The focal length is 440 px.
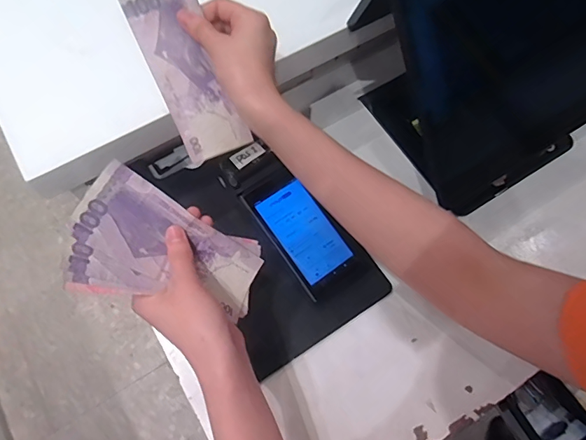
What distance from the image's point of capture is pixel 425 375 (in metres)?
0.481

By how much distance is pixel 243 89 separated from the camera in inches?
14.37

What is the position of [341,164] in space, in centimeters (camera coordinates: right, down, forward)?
(4.1, -4.7, 37.0)

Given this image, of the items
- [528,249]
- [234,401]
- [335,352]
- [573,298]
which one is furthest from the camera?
[528,249]

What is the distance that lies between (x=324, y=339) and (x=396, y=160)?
0.846 ft

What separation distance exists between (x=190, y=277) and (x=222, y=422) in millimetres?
106

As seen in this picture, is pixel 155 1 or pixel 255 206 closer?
pixel 155 1

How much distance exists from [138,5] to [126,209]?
0.188 metres

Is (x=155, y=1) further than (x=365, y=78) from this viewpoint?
No

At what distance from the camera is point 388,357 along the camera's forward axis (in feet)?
1.605

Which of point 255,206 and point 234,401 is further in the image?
point 255,206

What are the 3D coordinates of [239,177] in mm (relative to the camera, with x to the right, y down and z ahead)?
(-63, -50, 512)

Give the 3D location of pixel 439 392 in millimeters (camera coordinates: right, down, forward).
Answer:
(159, 186, 474)

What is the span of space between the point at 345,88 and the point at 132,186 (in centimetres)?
38.9

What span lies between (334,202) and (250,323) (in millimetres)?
192

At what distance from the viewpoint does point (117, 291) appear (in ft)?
1.055

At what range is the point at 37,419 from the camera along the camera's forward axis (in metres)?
1.203

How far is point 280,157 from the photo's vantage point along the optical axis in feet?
1.291

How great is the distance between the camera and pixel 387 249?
1.238ft

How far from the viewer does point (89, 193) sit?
12.82 inches

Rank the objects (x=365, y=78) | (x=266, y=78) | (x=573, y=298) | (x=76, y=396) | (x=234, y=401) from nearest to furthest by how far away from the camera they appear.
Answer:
(x=573, y=298), (x=234, y=401), (x=266, y=78), (x=365, y=78), (x=76, y=396)

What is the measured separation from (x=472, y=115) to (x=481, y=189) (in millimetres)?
97

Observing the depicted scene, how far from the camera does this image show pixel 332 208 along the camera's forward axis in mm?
386
